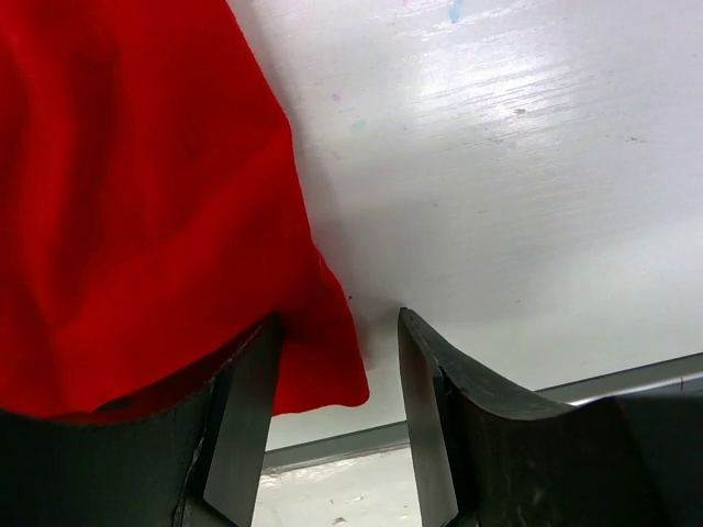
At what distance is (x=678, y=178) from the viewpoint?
129 mm

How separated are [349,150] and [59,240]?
90mm

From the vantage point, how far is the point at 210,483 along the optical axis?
3.07 inches

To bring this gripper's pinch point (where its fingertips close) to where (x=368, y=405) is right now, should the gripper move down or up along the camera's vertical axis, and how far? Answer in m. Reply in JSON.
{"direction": "down", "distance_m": 0.036}

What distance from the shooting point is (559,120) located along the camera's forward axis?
0.120 m

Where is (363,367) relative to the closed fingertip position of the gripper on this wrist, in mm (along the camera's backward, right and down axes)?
(-9, 9, 17)

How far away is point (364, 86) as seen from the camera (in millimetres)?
114

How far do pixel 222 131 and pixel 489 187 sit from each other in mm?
78

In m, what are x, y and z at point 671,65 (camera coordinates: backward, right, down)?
(-0.114, 0.084, -0.054)

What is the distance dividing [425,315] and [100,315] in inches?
4.27

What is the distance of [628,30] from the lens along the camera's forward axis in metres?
0.110

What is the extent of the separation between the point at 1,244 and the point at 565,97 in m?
0.167

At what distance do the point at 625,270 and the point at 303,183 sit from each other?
11.0 cm

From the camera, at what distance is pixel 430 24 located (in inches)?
4.25

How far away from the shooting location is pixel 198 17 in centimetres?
10.2

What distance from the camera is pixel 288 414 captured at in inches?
6.82

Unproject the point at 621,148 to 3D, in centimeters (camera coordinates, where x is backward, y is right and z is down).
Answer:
(-12.4, 7.7, -3.4)

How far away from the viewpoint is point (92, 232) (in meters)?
0.129

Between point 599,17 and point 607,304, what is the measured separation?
9.2 cm

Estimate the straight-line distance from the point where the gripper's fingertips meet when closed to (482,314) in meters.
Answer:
0.050

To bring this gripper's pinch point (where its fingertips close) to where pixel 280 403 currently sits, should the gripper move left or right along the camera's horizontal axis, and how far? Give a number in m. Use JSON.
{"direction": "left", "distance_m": 0.022}

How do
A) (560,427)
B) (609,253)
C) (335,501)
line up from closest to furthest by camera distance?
(560,427) → (609,253) → (335,501)

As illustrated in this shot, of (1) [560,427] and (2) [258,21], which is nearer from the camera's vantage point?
(1) [560,427]

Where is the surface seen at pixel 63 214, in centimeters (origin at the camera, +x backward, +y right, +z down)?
(-12.3, -8.3, -1.5)

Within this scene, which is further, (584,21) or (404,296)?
(404,296)

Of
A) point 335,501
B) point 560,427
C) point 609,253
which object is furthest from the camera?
point 335,501

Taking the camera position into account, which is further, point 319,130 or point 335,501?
point 335,501
